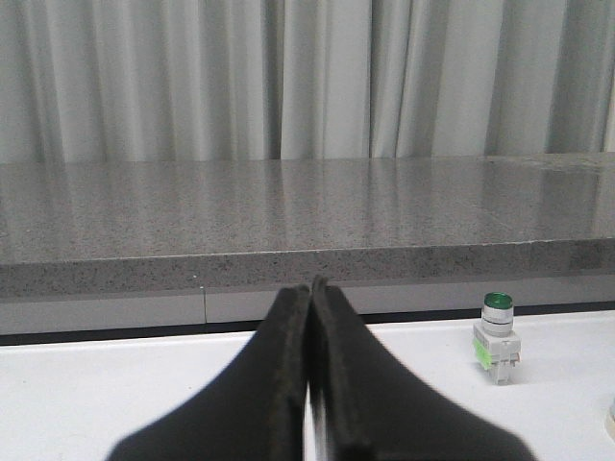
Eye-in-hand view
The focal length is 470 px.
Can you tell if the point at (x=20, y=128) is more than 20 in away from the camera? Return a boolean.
true
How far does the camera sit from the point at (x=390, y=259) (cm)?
53
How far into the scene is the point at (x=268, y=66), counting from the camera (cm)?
111
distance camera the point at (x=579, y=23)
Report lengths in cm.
117
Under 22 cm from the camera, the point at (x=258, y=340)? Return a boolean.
true
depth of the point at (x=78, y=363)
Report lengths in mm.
485
